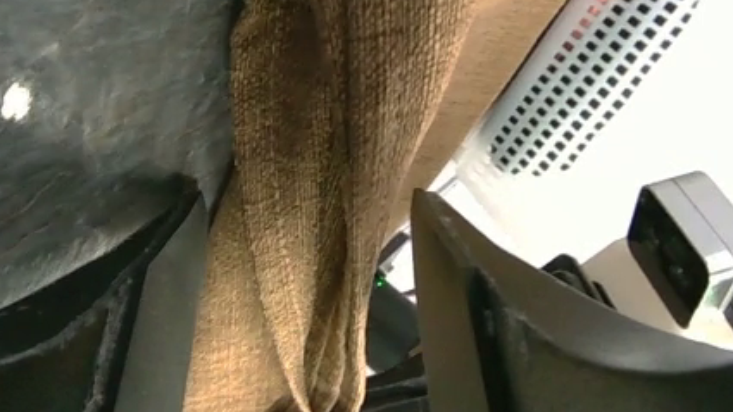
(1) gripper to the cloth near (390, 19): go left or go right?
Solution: Right.
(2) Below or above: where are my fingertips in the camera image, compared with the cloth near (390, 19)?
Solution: Below.
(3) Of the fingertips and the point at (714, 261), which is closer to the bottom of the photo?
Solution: The point at (714, 261).
